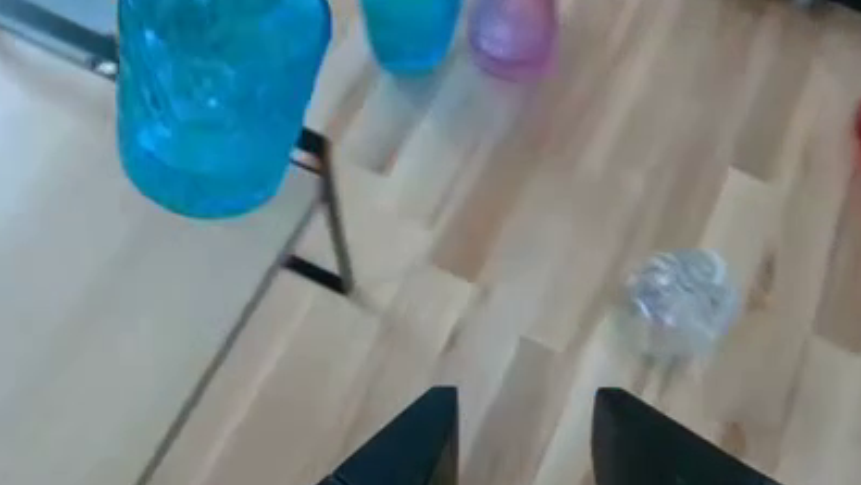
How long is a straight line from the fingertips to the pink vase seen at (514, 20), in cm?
44.7 centimetres
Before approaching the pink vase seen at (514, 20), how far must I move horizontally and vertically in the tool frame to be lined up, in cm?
right by 1.8 centimetres / up by 7.0 centimetres
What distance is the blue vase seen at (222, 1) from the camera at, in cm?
19.8 centimetres
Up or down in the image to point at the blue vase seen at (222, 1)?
up
